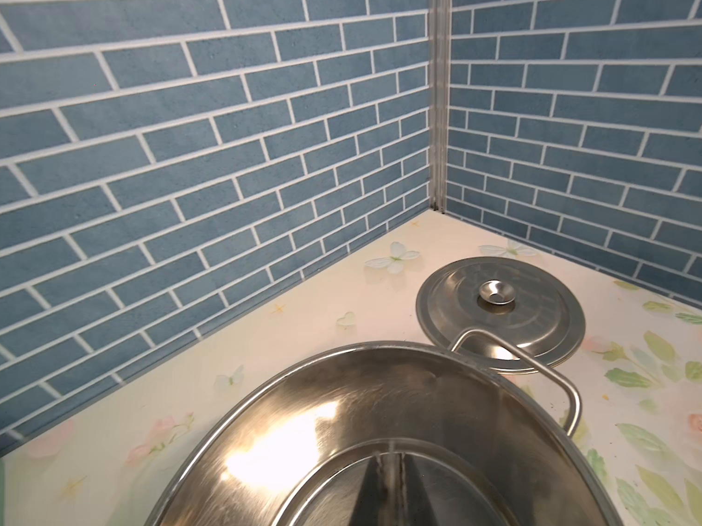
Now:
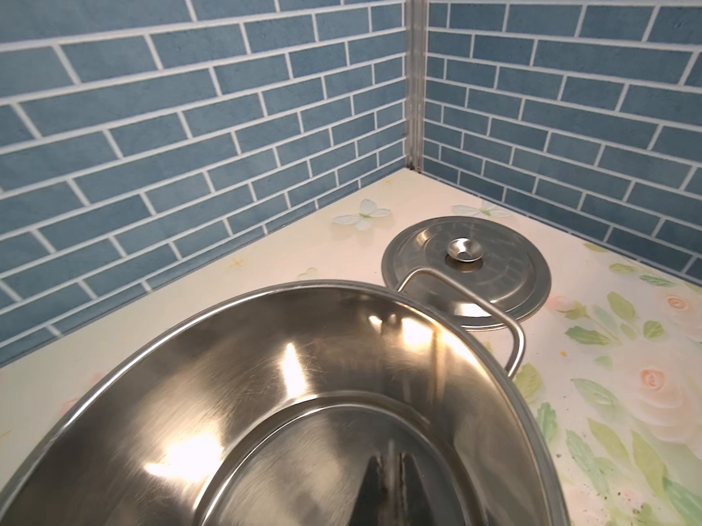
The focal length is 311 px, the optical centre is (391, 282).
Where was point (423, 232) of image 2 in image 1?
[453, 274]
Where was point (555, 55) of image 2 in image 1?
[574, 107]
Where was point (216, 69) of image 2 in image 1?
[265, 139]
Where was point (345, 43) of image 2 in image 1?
[375, 105]
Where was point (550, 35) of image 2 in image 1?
[568, 90]
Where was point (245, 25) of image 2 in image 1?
[291, 100]
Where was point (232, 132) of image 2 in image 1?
[277, 190]
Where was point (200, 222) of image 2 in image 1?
[246, 272]
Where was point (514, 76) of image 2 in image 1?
[534, 126]
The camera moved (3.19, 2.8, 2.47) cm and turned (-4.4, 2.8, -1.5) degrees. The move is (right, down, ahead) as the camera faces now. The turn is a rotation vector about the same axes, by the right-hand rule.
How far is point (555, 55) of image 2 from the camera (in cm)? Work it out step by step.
In image 1: (574, 107)
Lens distortion: small, but non-square pixels can throw off triangulation
Depth by eye ≈ 49.4 cm
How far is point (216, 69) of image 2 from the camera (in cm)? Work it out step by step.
In image 1: (265, 139)
Lens distortion: small, but non-square pixels can throw off triangulation
Depth by eye ≈ 44.3 cm
